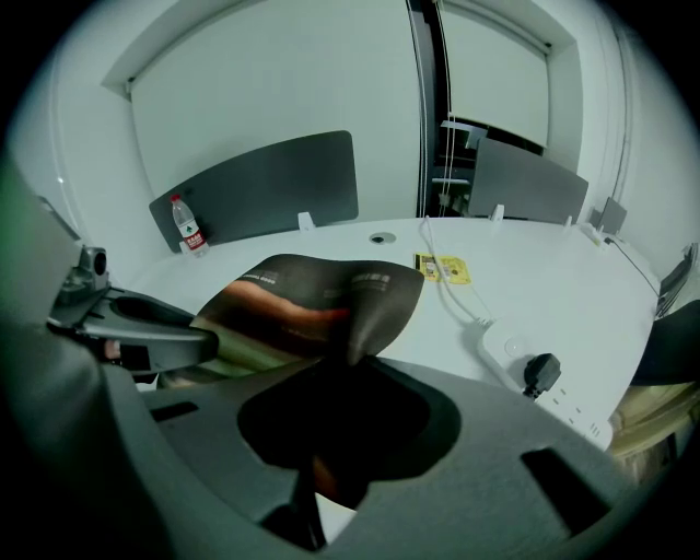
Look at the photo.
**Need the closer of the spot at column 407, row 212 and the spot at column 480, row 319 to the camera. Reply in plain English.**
The spot at column 480, row 319 is in front.

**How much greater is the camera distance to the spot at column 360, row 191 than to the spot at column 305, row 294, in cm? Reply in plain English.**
I'd say 42.0 cm.

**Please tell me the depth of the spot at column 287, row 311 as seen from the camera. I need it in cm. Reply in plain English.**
I'd say 14.5 cm.

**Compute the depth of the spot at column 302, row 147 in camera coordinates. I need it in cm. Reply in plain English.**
Around 32.6 cm.

